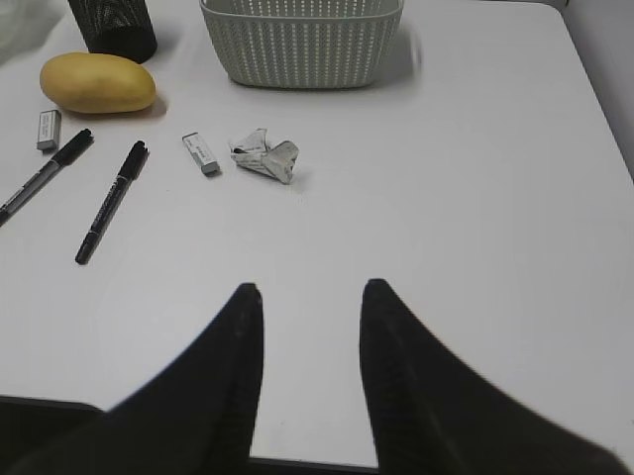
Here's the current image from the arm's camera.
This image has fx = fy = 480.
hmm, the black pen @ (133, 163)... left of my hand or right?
The answer is left.
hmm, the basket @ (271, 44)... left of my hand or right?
The answer is left.
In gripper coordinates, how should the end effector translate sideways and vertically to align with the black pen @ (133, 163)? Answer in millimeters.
It's 163 mm left and 68 mm down.
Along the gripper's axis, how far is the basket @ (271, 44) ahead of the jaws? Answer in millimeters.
413 mm ahead.
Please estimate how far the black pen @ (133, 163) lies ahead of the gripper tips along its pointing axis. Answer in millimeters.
342 mm in the pointing direction.
